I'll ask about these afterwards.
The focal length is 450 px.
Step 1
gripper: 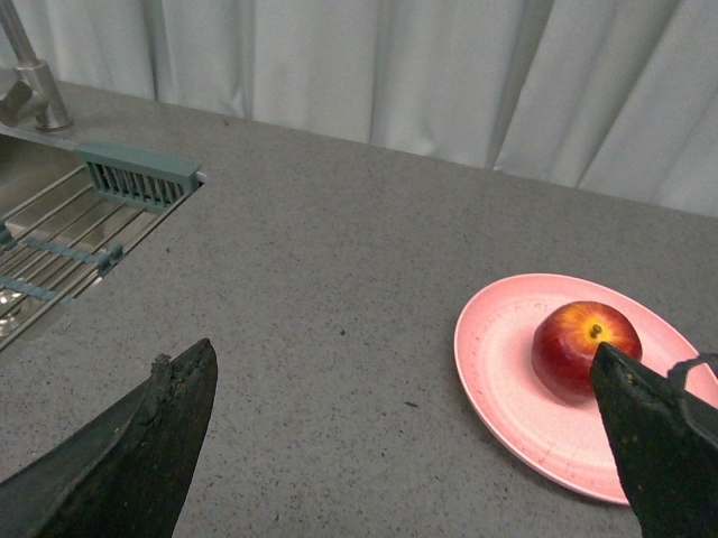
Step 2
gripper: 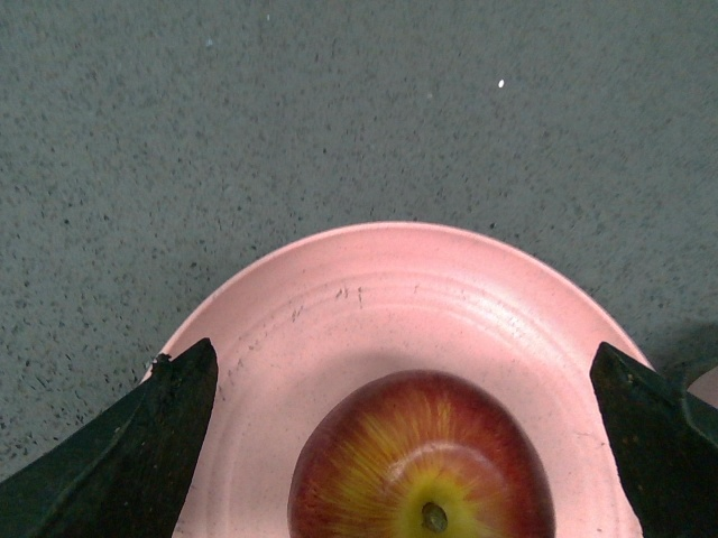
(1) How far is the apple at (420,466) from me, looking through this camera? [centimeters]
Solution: Its depth is about 11.6 centimetres.
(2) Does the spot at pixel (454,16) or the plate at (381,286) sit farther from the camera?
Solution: Farther: the spot at pixel (454,16)
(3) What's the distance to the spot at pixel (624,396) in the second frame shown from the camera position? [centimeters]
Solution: 8.9 centimetres or so.
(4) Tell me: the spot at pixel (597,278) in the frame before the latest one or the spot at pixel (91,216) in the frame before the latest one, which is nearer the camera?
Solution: The spot at pixel (597,278) in the frame before the latest one is the nearer one.
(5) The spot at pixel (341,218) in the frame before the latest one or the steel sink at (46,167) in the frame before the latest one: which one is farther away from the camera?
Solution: Looks like the steel sink at (46,167) in the frame before the latest one.
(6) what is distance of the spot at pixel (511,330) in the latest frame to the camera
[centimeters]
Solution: Depth: 21.0 centimetres.
